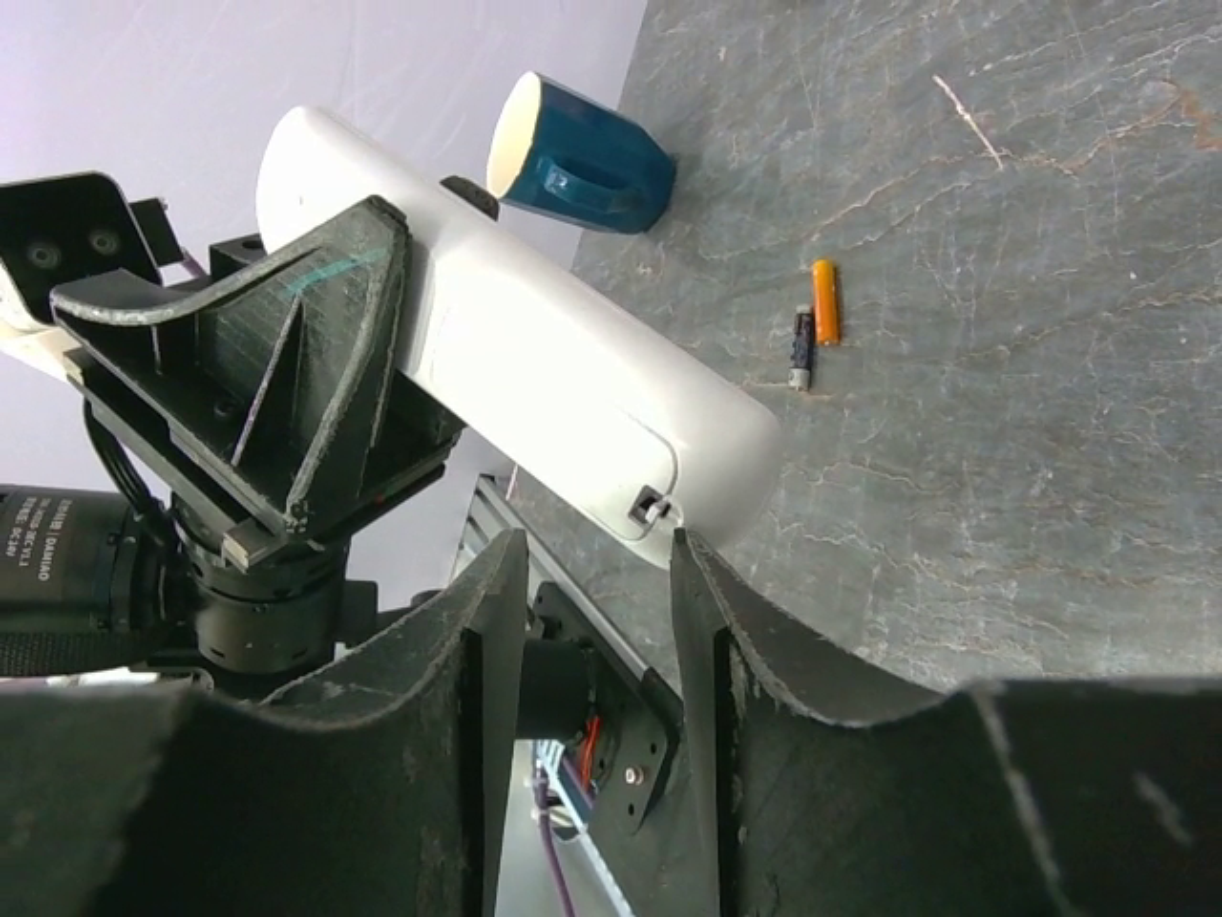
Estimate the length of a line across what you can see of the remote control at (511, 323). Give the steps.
Physical span: about 4.0 cm
Edges: (453, 411), (552, 264)
Span in the image = sqrt((552 - 453)^2 + (411 - 264)^2) = 177 px
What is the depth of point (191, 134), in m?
0.56
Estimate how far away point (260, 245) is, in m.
0.24
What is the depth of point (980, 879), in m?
0.04
